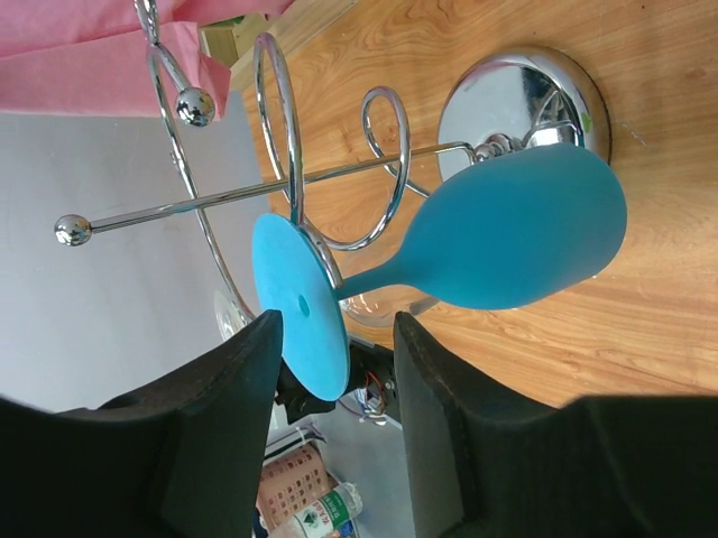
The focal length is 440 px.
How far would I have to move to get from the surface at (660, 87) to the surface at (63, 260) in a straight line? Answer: 0.82 m.
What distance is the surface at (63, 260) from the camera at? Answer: 0.72 m.
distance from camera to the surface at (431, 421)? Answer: 0.08 m.
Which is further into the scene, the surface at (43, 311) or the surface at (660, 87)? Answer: The surface at (43, 311).
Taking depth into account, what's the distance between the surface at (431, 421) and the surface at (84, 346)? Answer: 0.83 m.
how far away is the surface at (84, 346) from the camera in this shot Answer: 0.75 m.
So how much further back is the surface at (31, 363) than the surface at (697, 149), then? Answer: 0.47 m.
